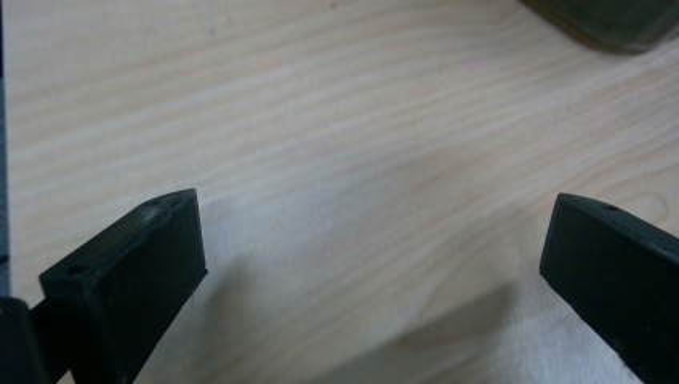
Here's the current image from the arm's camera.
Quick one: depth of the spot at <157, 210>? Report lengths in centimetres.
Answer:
About 7.5 cm from the camera.
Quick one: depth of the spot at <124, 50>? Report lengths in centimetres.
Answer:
About 14.6 cm from the camera.
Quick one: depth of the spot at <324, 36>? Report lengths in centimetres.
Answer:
About 15.1 cm from the camera.
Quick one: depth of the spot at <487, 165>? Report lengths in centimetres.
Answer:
About 12.6 cm from the camera.
